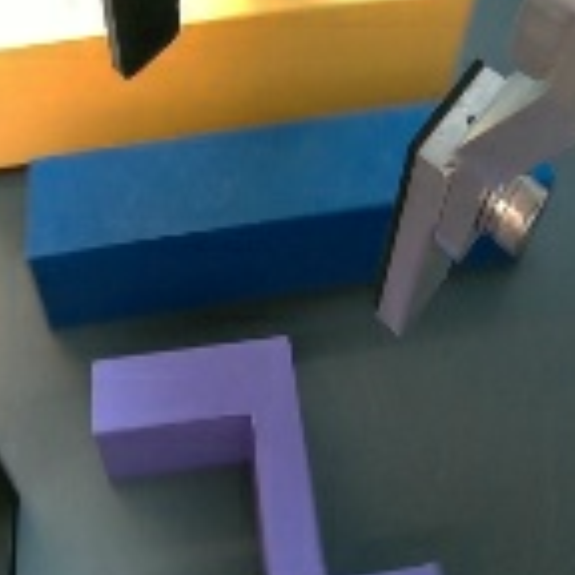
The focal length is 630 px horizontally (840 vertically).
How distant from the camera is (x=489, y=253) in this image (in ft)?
0.885

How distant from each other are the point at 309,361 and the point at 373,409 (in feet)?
0.091

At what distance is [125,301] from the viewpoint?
0.788 ft

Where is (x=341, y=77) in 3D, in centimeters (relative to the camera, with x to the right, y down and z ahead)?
(2.4, -7.1, 28.3)

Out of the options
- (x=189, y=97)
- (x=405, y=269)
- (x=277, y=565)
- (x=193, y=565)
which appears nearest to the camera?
(x=405, y=269)

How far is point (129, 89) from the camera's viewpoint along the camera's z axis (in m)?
0.260

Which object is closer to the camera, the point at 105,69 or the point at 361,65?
the point at 105,69

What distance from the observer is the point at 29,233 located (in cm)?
21.7

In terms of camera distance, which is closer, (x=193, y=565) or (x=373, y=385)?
(x=193, y=565)

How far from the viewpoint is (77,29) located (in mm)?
241

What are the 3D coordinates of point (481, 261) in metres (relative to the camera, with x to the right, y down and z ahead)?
(0.081, -0.008, 0.272)

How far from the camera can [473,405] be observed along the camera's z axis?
24.3 cm

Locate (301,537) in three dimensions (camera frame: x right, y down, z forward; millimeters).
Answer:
(4, 55, 185)

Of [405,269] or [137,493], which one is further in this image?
[137,493]

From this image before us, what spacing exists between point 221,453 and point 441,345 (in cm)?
9.4

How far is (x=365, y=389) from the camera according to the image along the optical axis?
0.242 m

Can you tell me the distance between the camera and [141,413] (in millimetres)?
198

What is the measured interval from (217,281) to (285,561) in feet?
0.300

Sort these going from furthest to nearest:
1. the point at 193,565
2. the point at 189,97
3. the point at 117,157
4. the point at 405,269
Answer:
the point at 189,97 > the point at 117,157 > the point at 193,565 > the point at 405,269

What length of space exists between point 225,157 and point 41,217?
71 millimetres

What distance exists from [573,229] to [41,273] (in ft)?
0.735

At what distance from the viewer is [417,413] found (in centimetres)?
23.9
